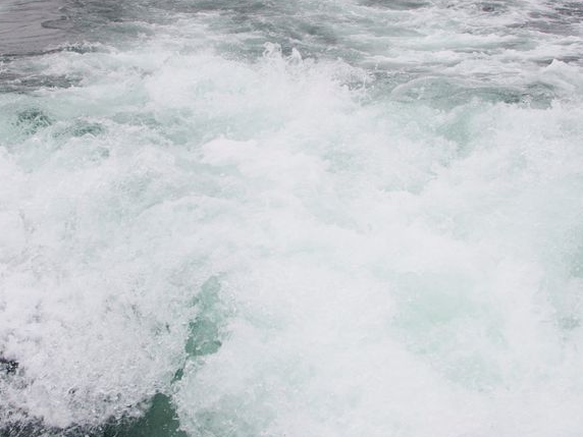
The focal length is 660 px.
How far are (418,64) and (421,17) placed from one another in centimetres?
343

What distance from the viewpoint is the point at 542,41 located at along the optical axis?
42.5 ft

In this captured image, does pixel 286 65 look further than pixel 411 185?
Yes

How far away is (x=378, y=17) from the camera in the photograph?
13664mm

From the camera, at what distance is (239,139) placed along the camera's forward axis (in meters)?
7.94

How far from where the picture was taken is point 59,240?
6106 millimetres

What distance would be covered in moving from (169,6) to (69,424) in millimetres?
10035

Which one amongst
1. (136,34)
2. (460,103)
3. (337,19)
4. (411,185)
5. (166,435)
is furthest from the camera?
(337,19)

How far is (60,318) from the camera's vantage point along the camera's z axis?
17.6 ft

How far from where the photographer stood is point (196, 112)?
27.9 feet

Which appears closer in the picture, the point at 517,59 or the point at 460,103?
the point at 460,103

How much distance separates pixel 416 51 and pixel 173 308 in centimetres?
784

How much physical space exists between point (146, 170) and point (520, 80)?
20.5 ft

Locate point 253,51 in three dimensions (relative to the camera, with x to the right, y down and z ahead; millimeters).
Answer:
(-636, -2753, 10609)

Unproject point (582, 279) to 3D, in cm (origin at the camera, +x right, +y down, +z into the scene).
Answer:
(255, 51, 631)

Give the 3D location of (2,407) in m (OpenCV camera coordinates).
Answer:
(-2.13, 1.39, 4.78)

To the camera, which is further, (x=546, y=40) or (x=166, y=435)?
(x=546, y=40)

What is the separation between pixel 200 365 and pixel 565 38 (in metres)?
11.2

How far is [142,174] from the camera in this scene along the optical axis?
700 centimetres

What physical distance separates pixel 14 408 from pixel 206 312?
166cm

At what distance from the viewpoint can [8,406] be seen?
4.80m

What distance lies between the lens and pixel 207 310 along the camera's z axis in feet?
18.5

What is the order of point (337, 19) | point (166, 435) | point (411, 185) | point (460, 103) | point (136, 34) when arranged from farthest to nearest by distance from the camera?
1. point (337, 19)
2. point (136, 34)
3. point (460, 103)
4. point (411, 185)
5. point (166, 435)
